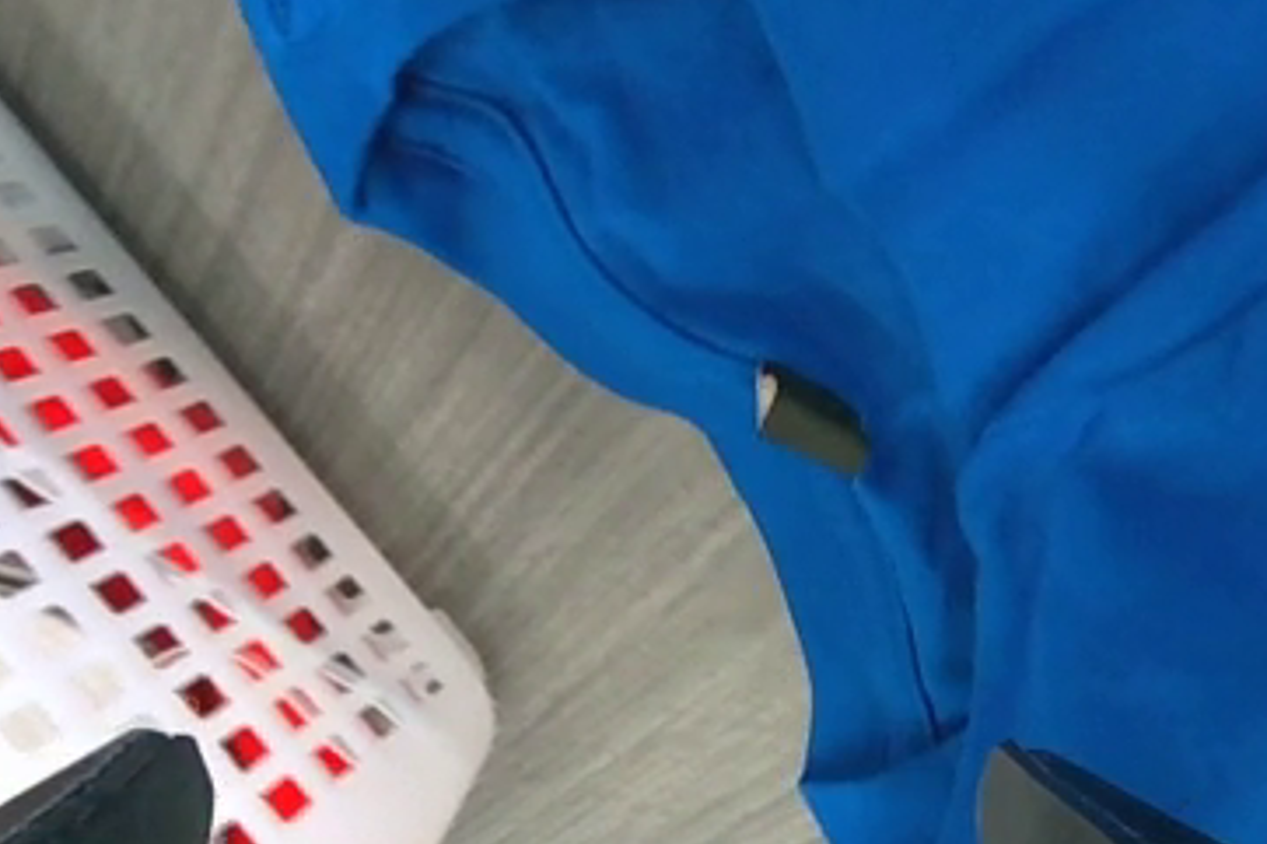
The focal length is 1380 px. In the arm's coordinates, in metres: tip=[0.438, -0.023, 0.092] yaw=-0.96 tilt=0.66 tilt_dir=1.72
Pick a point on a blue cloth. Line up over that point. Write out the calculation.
Blue cloth: at (1223, 138)
Where the gripper would land: (877, 489)
Offset right in the picture ≈ 0.035 m
Offset up in the picture ≈ 0.056 m
Picture right, in the arm's axes = (cos(yaw), sin(yaw)) = (cos(-0.96), sin(-0.96)) = (0.574, -0.819)
Picture up, in the arm's axes = (-sin(yaw), cos(yaw)) = (0.819, 0.574)
Move = offset right * picture right + offset up * picture up = 0.035 * (0.574, -0.819) + 0.056 * (0.819, 0.574) = (0.066, 0.003) m
New position = tip + move = (0.438, -0.023) + (0.066, 0.003) = (0.504, -0.020) m
Distance to move = sqrt(0.066^2 + 0.003^2) = 0.066 m
Lined up to begin with (within 0.02 m)? 0.066 >= 0.02, so no
